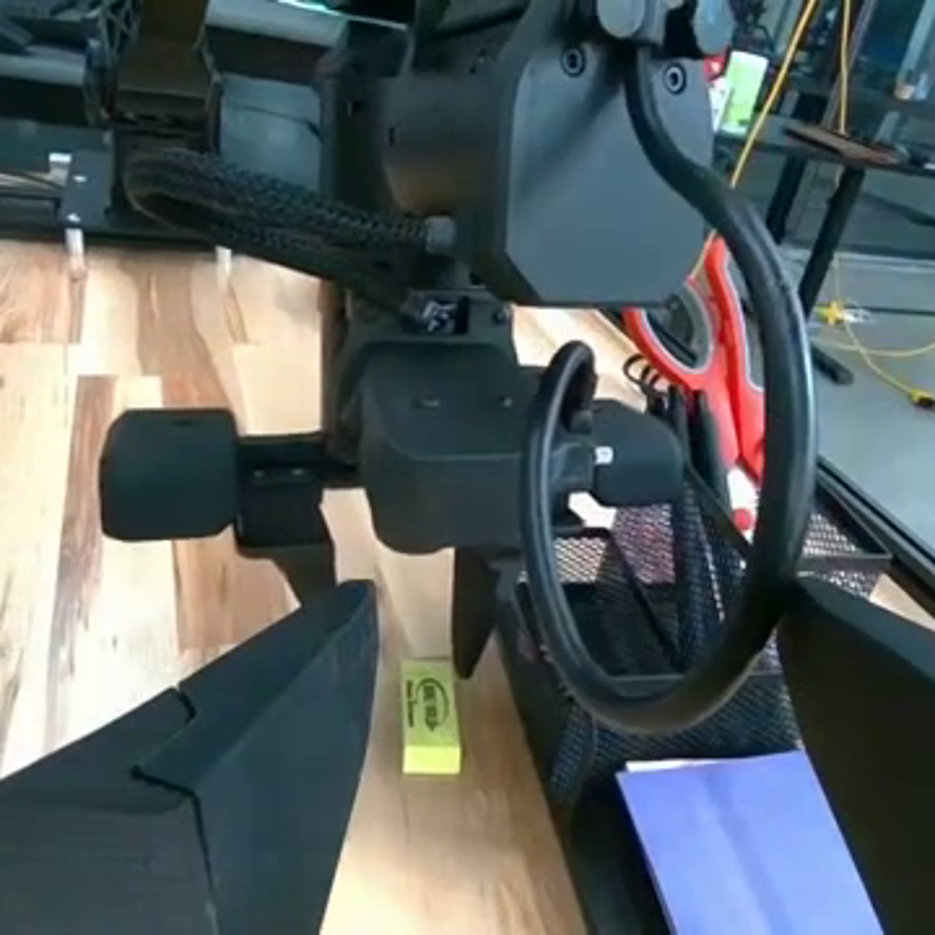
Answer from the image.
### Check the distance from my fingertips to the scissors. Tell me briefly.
The gap between the jaw tips and the scissors is about 8.0 inches.

